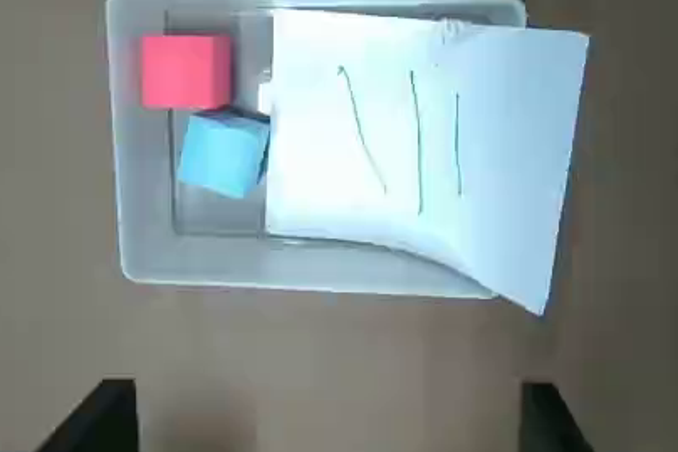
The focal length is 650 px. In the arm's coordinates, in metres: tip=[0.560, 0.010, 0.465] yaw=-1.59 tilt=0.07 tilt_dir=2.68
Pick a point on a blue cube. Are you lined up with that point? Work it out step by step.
Blue cube: at (222, 153)
Going straight down, the gripper lands at: (382, 139)
Error right in the image ≈ -0.136 m
Error up in the image ≈ -0.005 m
Image right, in the arm's axes = (cos(yaw), sin(yaw)) = (cos(-1.59), sin(-1.59)) = (-0.019, -1.000)
Image up, in the arm's axes = (-sin(yaw), cos(yaw)) = (1.000, -0.019)
Move = error right * image right + error up * image up = -0.136 * (-0.019, -1.000) + (-0.005) * (1.000, -0.019) = (-0.002, 0.136) m
New position = tip + move = (0.560, 0.010) + (-0.002, 0.136) = (0.558, 0.146) m
Length of the move = sqrt((-0.002)^2 + 0.136^2) = 0.136 m
Lined up (within 0.02 m)? 0.136 >= 0.02, so no
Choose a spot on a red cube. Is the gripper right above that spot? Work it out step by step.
Red cube: at (187, 71)
Going straight down, the gripper lands at: (382, 139)
Error right in the image ≈ -0.161 m
Error up in the image ≈ 0.066 m
Image right, in the arm's axes = (cos(yaw), sin(yaw)) = (cos(-1.59), sin(-1.59)) = (-0.019, -1.000)
Image up, in the arm's axes = (-sin(yaw), cos(yaw)) = (1.000, -0.019)
Move = error right * image right + error up * image up = -0.161 * (-0.019, -1.000) + 0.066 * (1.000, -0.019) = (0.069, 0.160) m
New position = tip + move = (0.560, 0.010) + (0.069, 0.160) = (0.629, 0.170) m
Length of the move = sqrt(0.069^2 + 0.160^2) = 0.174 m
Lined up (within 0.02 m)? 0.174 >= 0.02, so no
